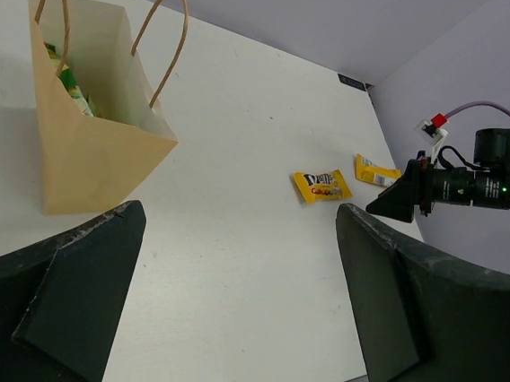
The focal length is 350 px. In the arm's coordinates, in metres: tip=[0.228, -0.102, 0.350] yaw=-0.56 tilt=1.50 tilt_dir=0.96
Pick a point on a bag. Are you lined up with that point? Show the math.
Bag: pixel (97, 158)
Spot straight below the gripper: (75, 329)
Gap right in the picture ≈ -0.042 m (measured in the arm's xy plane; from this camera angle, the point appears right of the landing spot)
Gap up in the picture ≈ 0.122 m
Picture right, in the arm's axes = (cos(yaw), sin(yaw)) = (cos(-0.56), sin(-0.56)) = (0.847, -0.531)
Picture up, in the arm's axes = (-sin(yaw), cos(yaw)) = (0.531, 0.847)
Move = gap right * picture right + gap up * picture up = -0.042 * (0.847, -0.531) + 0.122 * (0.531, 0.847) = (0.029, 0.126) m
New position = tip + move = (0.228, -0.102) + (0.029, 0.126) = (0.257, 0.024) m
Distance to move = sqrt(0.029^2 + 0.126^2) = 0.129 m
Lined up (within 0.02 m)? 0.129 >= 0.02, so no
